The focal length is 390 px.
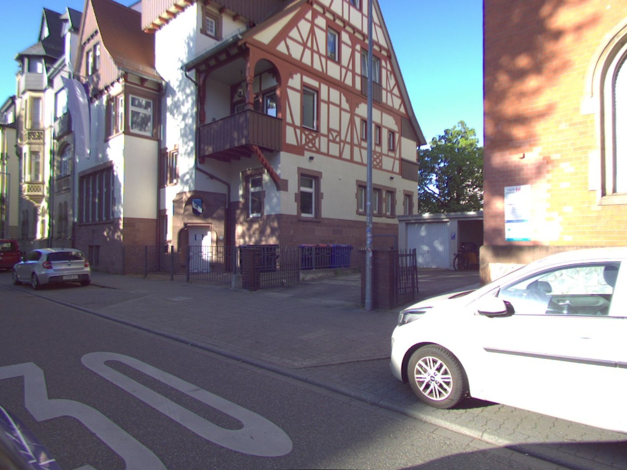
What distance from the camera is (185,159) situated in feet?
58.4

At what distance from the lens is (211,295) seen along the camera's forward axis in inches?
445

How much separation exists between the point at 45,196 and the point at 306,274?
21408 mm

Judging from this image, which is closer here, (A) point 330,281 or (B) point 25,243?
(A) point 330,281

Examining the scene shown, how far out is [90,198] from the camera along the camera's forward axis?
21642 millimetres

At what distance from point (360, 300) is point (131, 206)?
13.1 metres

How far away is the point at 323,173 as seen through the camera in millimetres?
17914

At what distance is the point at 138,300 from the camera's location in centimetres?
1101

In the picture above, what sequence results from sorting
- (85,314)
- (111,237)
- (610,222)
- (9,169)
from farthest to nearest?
(9,169)
(111,237)
(85,314)
(610,222)

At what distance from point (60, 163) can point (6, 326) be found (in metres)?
21.4

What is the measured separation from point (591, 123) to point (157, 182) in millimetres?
17929

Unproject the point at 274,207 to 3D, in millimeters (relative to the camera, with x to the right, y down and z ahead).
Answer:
(-1590, -1109, 16152)

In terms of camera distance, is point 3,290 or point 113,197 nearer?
point 3,290

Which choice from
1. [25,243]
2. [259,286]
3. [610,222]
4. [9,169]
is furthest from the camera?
[9,169]

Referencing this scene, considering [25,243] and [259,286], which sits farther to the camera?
[25,243]

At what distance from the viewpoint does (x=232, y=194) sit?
1825cm

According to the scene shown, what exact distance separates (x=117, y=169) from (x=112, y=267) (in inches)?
177

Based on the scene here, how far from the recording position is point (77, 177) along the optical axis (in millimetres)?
22438

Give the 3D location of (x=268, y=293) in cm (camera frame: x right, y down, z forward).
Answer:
(-133, 168, 1160)

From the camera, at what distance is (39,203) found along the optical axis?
2653cm

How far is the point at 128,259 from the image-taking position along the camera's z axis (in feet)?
59.7

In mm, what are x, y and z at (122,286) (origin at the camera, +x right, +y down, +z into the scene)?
(-7097, 1860, 14826)

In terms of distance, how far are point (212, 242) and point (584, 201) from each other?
49.0 feet
